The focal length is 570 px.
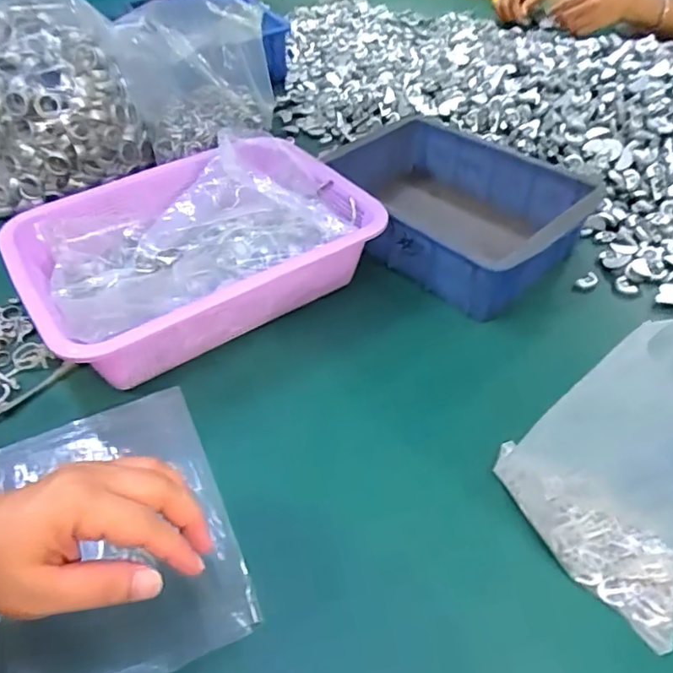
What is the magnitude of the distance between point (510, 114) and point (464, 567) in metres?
0.531

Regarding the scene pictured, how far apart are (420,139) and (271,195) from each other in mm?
241

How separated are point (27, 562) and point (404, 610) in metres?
0.214

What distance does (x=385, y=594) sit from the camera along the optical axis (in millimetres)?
357

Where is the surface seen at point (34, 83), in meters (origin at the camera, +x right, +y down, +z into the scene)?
(-0.309, -0.259, 0.557)

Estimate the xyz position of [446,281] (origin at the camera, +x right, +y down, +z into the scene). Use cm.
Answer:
(9.9, -5.0, 52.0)

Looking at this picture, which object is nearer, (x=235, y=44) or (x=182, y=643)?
(x=182, y=643)

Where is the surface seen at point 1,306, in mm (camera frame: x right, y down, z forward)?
(-322, -28, 527)

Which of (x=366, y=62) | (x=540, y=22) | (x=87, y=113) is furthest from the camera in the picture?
(x=540, y=22)

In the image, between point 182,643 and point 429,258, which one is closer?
point 182,643

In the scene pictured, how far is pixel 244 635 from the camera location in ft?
1.101

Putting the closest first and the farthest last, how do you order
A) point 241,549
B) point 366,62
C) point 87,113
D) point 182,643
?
point 182,643 → point 241,549 → point 87,113 → point 366,62

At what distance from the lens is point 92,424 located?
44.2 centimetres

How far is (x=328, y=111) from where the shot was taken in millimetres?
794

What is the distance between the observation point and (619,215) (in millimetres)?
611

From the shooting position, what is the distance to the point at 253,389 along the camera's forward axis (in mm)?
472

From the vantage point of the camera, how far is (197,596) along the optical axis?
0.355m

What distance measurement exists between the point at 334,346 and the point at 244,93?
36.6 centimetres

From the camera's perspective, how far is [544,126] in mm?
664

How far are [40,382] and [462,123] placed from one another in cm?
54.9

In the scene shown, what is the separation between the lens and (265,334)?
0.512m

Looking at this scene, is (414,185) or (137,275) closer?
(137,275)

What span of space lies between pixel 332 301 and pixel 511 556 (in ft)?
0.887
